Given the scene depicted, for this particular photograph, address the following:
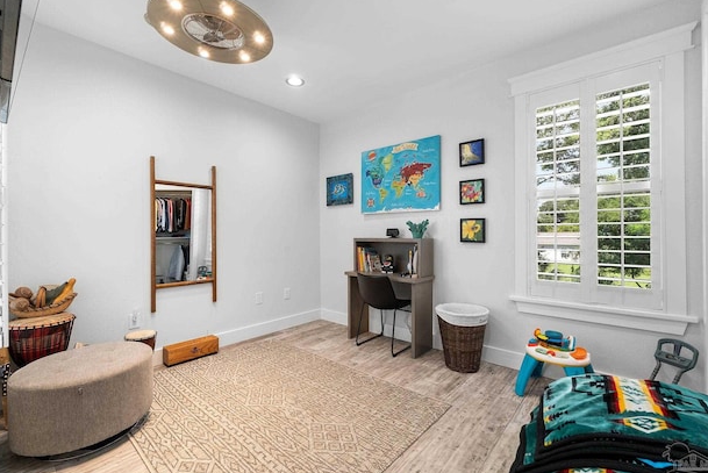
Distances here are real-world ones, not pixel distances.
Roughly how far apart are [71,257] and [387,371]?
2.59m

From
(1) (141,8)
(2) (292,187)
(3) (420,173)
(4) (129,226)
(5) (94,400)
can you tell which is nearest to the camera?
(5) (94,400)

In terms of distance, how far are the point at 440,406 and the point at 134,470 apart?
1.73 metres

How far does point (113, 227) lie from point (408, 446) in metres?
2.69

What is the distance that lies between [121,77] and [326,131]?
221cm

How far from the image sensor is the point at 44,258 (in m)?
2.33

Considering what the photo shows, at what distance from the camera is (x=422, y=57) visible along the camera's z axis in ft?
8.96

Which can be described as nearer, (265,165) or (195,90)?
(195,90)

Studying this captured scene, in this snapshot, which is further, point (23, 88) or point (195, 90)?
point (195, 90)

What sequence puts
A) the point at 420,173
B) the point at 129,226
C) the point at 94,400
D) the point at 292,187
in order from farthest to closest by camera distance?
the point at 292,187 > the point at 420,173 > the point at 129,226 > the point at 94,400

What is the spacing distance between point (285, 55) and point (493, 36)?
164cm

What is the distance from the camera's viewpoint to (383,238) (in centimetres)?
339

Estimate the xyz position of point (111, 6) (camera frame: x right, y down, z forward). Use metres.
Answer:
(-1.58, -1.50, 2.13)

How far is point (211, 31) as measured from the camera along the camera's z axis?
2009 mm

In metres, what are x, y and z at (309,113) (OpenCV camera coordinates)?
(-0.53, -1.49, 3.94)

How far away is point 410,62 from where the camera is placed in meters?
2.81

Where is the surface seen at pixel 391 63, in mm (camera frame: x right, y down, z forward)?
(326, -1511, 2827)

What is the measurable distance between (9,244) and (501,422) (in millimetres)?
3382

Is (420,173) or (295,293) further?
(295,293)

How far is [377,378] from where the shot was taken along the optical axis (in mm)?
2586

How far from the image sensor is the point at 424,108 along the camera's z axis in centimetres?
327

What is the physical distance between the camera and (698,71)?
1.99 m

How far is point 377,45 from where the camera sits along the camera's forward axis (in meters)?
2.57
